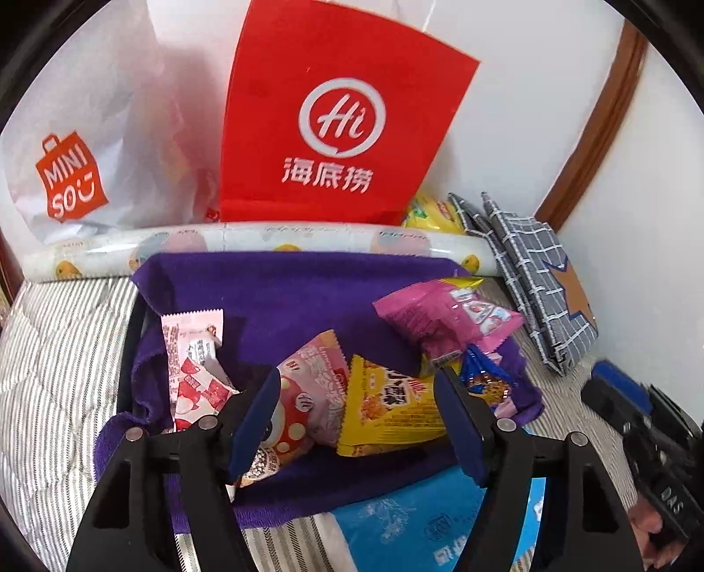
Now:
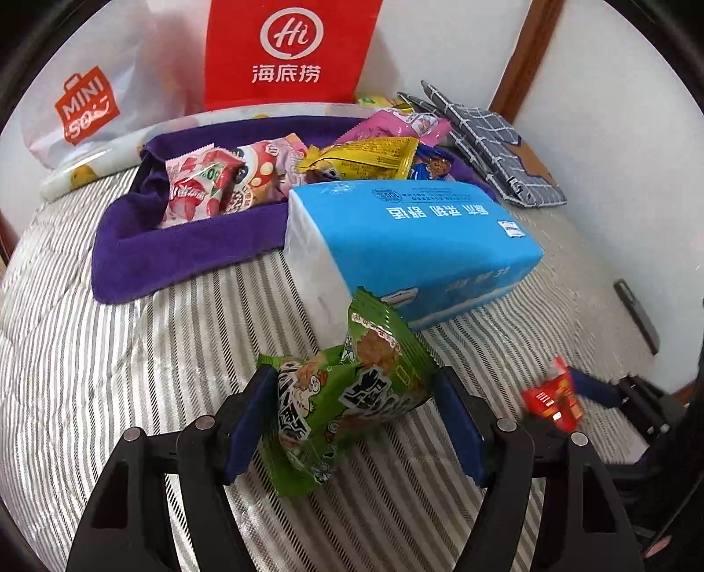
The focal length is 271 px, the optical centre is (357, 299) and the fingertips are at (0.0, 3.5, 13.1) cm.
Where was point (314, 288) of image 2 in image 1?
out of view
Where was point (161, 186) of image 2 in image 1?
[157, 363]
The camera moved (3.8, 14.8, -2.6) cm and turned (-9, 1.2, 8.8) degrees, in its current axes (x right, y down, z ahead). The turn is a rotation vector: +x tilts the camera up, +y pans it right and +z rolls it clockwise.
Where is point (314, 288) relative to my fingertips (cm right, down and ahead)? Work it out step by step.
Same point in image 1: out of view, so can't triangulate
Depth ≈ 13.3 cm
Right of the camera = (x − centre x) × depth / focal length = (314 − 357) × 13.3 / 271 = -2.1 cm
Down from the camera = (y − centre y) × depth / focal length = (288 − 299) × 13.3 / 271 = -0.5 cm
From the fingertips = (right, down, depth) − fingertips = (-2.1, -0.5, 13.3) − (0.0, 3.5, 13.1) = (-2.1, -4.0, 0.2) cm
Between the fingers? no
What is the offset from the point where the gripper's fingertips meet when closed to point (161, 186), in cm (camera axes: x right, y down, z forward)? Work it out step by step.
Same point in image 1: (157, 363)
Lens distortion: too large to triangulate
Depth ≈ 18.0 cm
Right of the camera ≈ -17.6 cm
Down from the camera ≈ -10.2 cm
From the fingertips = (right, down, depth) − fingertips = (-17.6, -10.2, 18.0) − (0.0, 3.5, 13.1) = (-17.6, -13.7, 4.9) cm
Between the fingers? no
